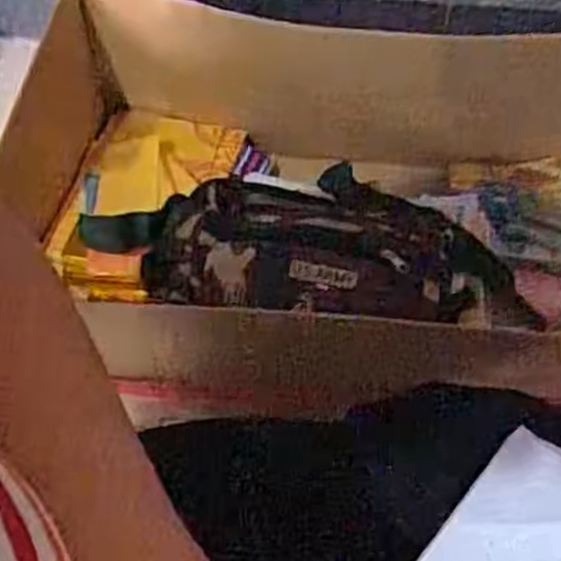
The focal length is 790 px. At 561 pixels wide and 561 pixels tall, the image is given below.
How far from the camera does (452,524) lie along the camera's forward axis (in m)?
0.294

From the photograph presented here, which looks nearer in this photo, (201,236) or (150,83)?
(201,236)

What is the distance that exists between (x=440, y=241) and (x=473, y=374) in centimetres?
16.0

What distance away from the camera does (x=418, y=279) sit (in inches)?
26.70

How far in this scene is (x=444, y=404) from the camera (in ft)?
2.072

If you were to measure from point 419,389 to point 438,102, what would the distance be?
428mm

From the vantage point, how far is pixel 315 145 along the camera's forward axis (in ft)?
3.385

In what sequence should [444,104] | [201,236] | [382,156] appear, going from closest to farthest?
[201,236]
[444,104]
[382,156]

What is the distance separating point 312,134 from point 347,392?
1.508 feet

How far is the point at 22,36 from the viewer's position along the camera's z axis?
1.136 meters

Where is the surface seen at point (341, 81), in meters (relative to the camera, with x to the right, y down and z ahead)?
(0.071, -0.229, 0.914)

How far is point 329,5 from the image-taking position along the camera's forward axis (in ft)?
3.590

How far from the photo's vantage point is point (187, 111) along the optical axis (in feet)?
3.316

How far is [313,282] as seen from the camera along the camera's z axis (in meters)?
0.676

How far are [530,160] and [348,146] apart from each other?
23.3 cm

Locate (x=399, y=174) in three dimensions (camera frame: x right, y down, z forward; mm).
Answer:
(159, -141, 1051)

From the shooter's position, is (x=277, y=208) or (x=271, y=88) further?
(x=271, y=88)

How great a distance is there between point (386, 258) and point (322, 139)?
1.237 feet

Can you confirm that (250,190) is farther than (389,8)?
No

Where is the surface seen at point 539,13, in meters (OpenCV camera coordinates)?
(0.357, -0.367, 1.068)

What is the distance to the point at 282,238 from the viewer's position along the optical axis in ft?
2.290

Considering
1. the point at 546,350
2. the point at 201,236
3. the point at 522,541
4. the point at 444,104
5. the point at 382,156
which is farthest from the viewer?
the point at 382,156

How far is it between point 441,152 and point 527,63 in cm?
18.2
